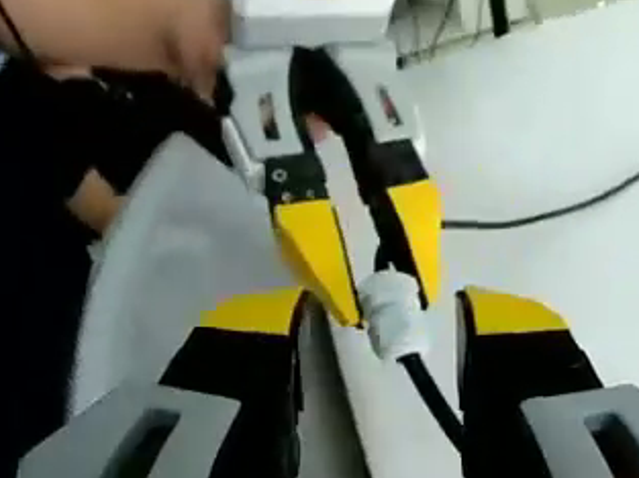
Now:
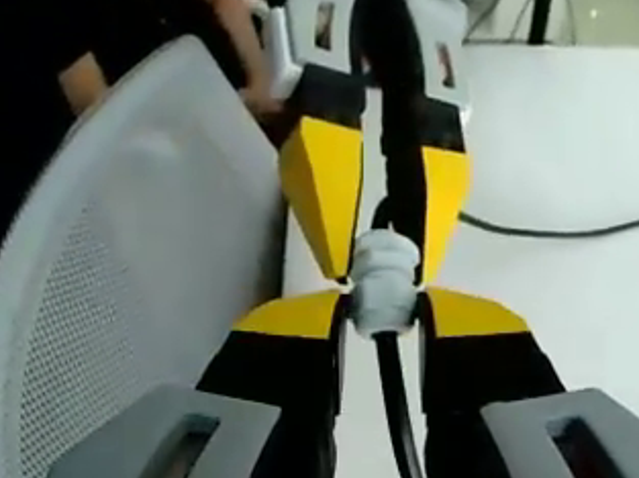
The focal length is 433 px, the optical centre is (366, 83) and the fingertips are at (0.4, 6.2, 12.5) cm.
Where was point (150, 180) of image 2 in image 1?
[185, 272]
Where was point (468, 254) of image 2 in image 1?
[491, 255]
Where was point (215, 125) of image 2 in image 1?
[225, 206]
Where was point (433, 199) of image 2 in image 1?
[412, 231]
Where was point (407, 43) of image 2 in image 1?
[347, 102]
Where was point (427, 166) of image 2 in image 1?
[397, 205]
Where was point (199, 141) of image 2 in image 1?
[216, 225]
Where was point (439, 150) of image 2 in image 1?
[404, 185]
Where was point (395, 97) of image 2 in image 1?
[356, 149]
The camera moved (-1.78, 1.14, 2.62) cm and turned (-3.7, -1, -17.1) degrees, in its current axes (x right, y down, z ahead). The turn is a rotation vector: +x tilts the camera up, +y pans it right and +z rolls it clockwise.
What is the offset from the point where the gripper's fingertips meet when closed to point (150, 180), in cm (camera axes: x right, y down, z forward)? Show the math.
Match in image 1: (185, 272)
Lens distortion: too large to triangulate
Estimated depth ≈ 26.7 cm
Right of the camera ≈ -15.0 cm
Down from the camera ≈ 6.7 cm
From the fingertips = (right, down, depth) - fingertips = (-15.0, 6.7, 26.7) - (0.4, 6.2, 12.5) = (-15.4, 0.5, 14.2) cm
Would closing now pinch that exact spot? no
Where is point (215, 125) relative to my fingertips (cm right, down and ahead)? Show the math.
Match in image 1: (225, 206)
Lens distortion: small
Without the rotation = (225, 206) rotated by (3.7, 1, 17.1) degrees = (210, 131)
Shift in y = 131 - 125 = 6 px, too small to triangulate
Estimated depth ≈ 34.2 cm
Right of the camera ≈ -12.5 cm
Down from the camera ≈ 3.5 cm
From the fingertips = (right, down, depth) - fingertips = (-12.5, 3.5, 34.2) - (0.4, 6.2, 12.5) = (-12.9, -2.7, 21.7) cm
Would closing now pinch that exact spot? no
